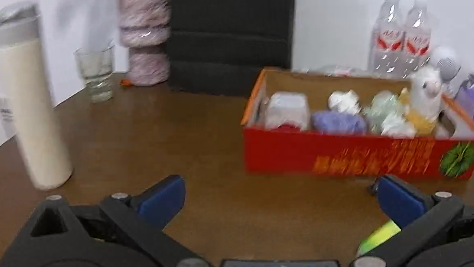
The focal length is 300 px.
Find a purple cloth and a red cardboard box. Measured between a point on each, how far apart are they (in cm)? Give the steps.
Purple cloth: at (329, 122), depth: about 43.0 cm
Red cardboard box: at (449, 153), depth: about 34.6 cm
Difference in the image plane: about 15.3 cm
Depth difference = 43.0 - 34.6 = 8.4 cm
Straight-line distance = sqrt(difference in the image plane^2 + depth difference^2) = sqrt(15.3^2 + 8.4^2) = 17.5 cm
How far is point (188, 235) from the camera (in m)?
0.270
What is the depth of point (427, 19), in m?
0.586
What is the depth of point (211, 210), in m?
0.308
